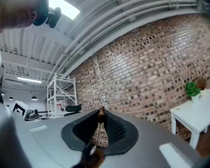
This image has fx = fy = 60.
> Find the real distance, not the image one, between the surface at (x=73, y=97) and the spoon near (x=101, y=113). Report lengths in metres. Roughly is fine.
1.8 metres.
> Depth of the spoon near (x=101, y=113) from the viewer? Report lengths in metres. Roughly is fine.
0.1 metres.
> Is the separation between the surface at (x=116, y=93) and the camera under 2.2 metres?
Yes.
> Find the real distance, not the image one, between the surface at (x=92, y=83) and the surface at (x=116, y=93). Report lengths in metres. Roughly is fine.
0.6 metres.
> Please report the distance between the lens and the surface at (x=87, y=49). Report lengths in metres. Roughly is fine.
1.6 metres.
